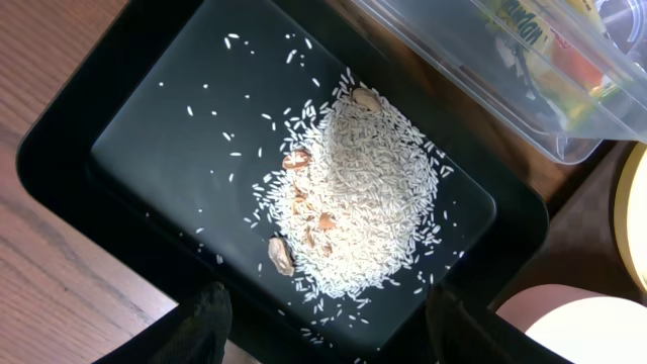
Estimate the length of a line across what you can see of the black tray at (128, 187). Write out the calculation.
True size ≈ 24.8 cm
Opposite edges: (102, 40), (418, 285)
Size in pixels = sqrt((418 - 102)^2 + (285 - 40)^2) = 400 px
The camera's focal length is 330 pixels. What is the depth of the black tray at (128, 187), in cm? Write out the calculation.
Distance from the camera = focal length * true size / size in pixels = 330 * 24.8 / 400 = 20.5 cm
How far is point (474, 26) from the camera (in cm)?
18.6
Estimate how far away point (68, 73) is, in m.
0.213
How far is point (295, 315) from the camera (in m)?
0.238
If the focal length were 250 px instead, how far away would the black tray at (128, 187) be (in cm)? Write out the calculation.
Distance from the camera = focal length * true size / size in pixels = 250 * 24.8 / 400 = 15.5 cm
